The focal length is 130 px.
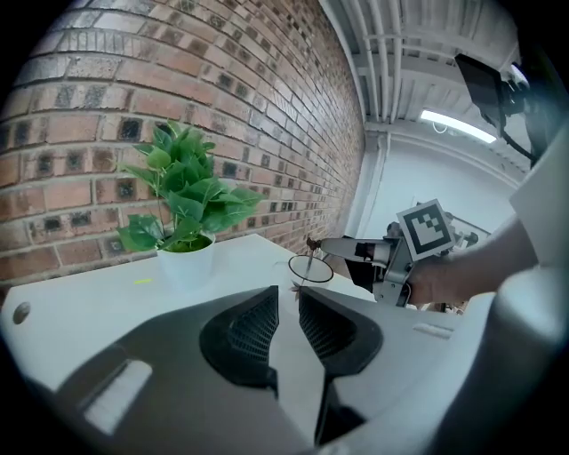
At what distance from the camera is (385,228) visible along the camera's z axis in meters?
2.61

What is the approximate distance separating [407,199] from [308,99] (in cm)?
304.1

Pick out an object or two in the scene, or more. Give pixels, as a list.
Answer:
- cup (310, 267)

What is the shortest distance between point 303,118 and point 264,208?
48.3 centimetres

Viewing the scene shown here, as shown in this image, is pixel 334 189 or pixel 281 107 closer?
pixel 281 107

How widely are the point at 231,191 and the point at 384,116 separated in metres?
2.82

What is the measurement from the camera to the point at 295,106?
0.49 m

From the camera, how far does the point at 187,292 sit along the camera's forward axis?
204 millimetres

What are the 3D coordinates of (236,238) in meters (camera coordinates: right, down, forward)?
(-0.181, 0.058, 0.467)

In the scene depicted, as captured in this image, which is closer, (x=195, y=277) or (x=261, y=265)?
(x=195, y=277)

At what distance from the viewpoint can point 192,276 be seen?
19.8 centimetres

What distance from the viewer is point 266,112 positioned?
38.9cm

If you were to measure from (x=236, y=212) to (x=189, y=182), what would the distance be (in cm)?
10.4

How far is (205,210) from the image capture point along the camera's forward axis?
22.4 cm

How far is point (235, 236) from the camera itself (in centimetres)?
46.5

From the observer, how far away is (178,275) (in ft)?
0.60

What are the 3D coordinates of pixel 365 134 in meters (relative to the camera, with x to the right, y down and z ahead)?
(1.621, -1.792, 2.214)

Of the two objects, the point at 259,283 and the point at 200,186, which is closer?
the point at 200,186
